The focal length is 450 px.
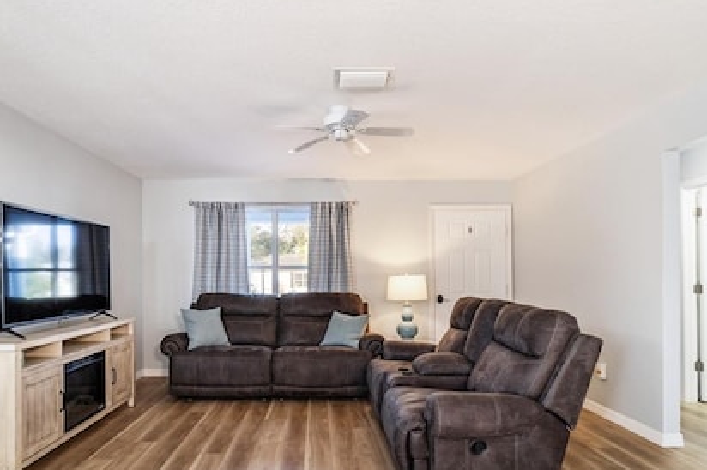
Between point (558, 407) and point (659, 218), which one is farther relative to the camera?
point (659, 218)

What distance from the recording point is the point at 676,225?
3365 mm

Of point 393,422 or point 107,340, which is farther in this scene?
point 107,340

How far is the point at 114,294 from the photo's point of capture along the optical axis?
457 cm

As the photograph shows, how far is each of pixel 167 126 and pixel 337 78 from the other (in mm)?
1597

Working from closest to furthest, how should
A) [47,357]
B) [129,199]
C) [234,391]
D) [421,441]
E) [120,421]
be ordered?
[421,441], [47,357], [120,421], [234,391], [129,199]

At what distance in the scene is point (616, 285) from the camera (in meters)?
3.81

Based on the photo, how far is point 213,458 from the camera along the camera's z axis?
285 centimetres

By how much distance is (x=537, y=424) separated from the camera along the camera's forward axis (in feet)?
7.74

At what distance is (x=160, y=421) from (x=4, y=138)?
95.5 inches

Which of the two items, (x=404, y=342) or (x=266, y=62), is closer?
(x=266, y=62)

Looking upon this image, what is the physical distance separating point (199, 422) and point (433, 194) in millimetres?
3766

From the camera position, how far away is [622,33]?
2.39 metres

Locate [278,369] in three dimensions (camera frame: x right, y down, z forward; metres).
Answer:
(-0.75, 1.35, 4.35)

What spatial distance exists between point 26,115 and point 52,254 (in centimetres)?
104

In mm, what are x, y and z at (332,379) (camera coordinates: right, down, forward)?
(-221, 1442, 4354)

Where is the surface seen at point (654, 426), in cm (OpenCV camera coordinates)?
(216, 140, 329)

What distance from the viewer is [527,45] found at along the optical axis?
247 centimetres

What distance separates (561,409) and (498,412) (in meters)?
0.36

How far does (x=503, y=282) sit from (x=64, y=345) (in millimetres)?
4777

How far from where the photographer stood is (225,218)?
543 cm

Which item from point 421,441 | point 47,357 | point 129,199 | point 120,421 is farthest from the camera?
point 129,199

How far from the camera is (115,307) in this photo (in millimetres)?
4606
